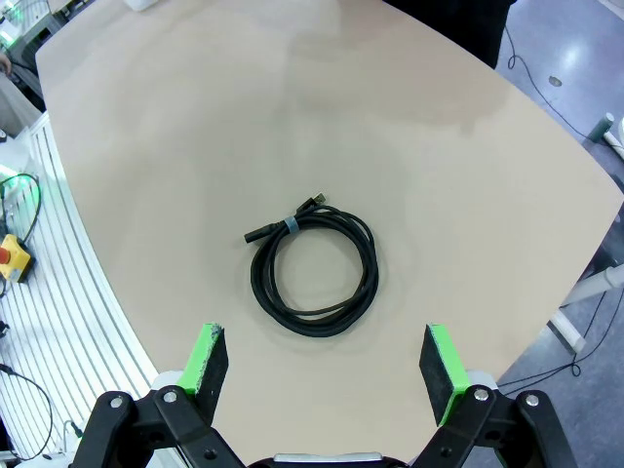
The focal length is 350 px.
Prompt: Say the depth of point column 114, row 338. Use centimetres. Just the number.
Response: 52.7

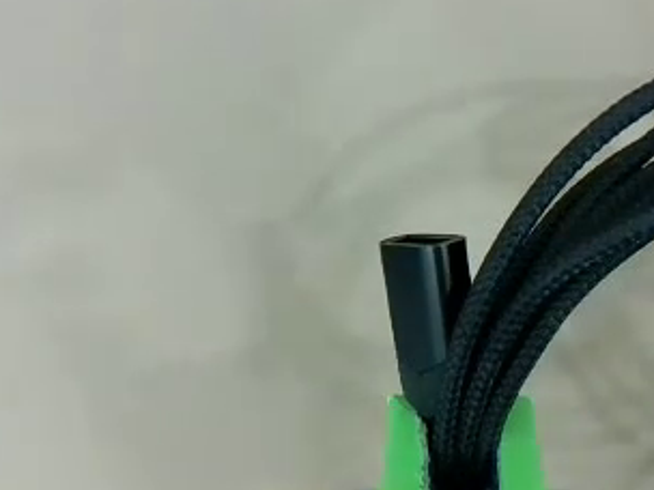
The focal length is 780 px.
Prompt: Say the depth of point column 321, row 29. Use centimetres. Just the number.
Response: 18.9

